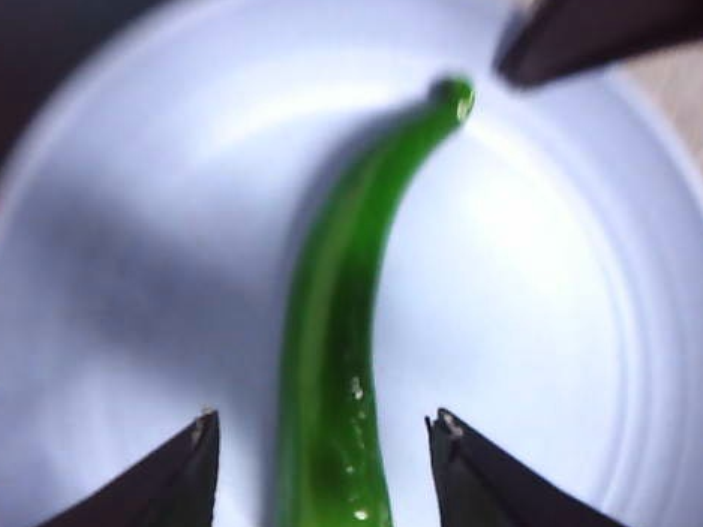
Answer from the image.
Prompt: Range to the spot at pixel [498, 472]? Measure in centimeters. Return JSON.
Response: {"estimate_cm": 10.2}

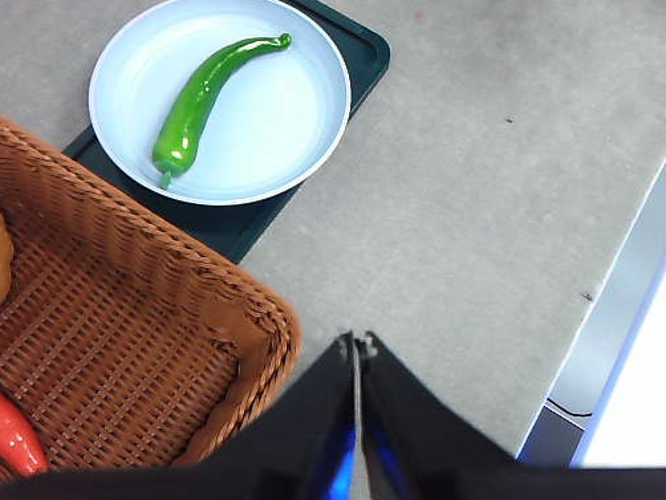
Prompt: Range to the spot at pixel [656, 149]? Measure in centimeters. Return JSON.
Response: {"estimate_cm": 50.0}

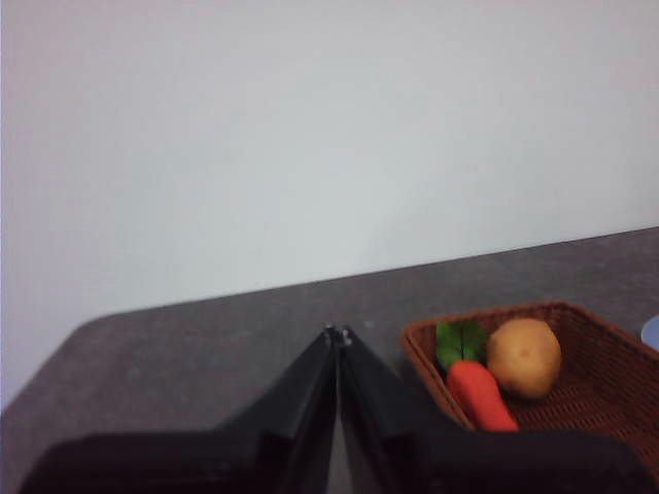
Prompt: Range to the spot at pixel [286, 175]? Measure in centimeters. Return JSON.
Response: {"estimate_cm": 73.3}

